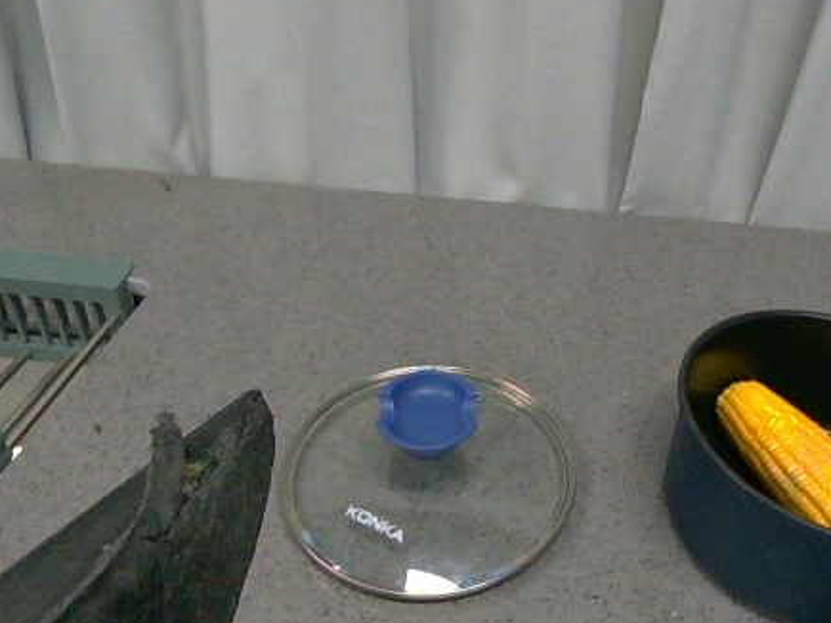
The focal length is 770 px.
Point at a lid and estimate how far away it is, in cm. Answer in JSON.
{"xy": [428, 482], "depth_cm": 44.5}
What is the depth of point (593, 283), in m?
0.634
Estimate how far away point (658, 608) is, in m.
0.389
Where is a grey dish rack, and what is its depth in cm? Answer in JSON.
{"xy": [4, 323], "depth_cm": 63.0}
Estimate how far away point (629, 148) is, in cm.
70.4
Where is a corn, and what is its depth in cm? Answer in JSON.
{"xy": [807, 469], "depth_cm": 38.9}
